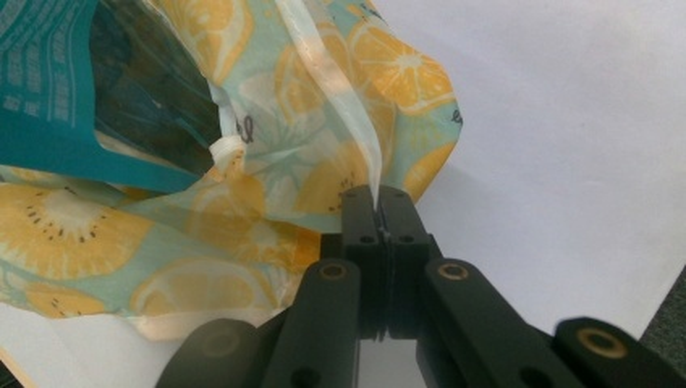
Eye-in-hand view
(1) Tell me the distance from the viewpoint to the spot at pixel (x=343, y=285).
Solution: 0.067 m
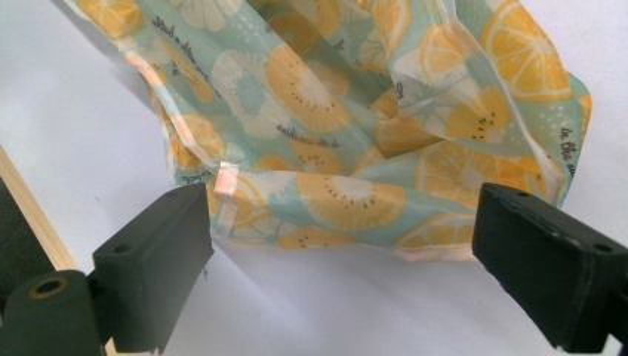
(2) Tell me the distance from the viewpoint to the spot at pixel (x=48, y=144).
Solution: 0.264 m
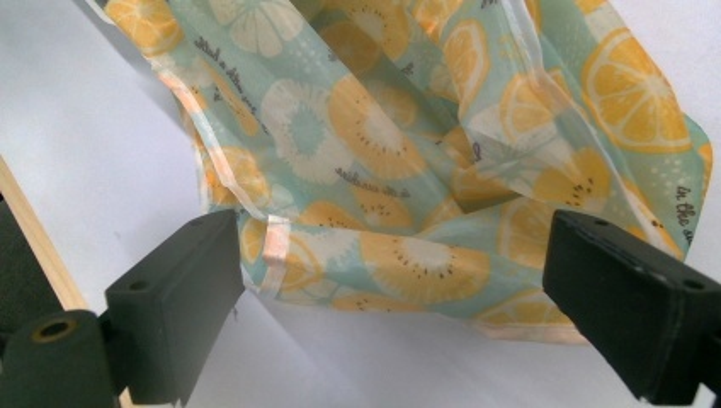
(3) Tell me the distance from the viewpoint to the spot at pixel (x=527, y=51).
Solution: 0.099 m
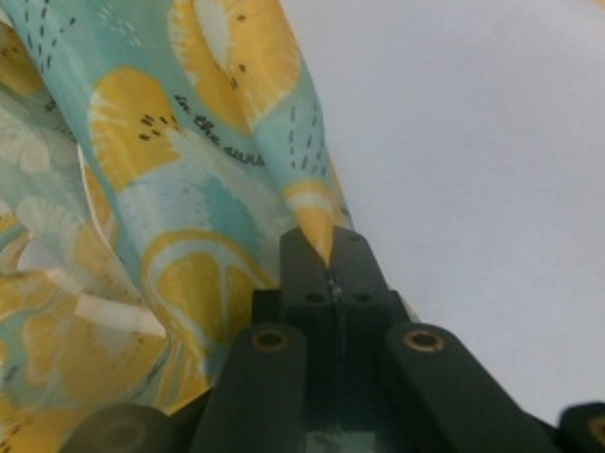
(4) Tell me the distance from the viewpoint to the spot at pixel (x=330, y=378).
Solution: 0.081 m
